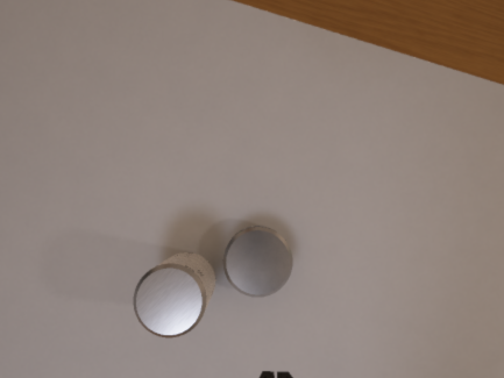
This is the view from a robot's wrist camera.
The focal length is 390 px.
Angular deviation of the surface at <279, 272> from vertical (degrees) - 89 degrees
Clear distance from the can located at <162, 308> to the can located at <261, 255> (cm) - 1.5 cm
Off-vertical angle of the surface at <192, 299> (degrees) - 90 degrees
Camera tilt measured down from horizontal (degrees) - 87 degrees
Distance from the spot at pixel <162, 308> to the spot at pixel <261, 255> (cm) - 13.3 cm
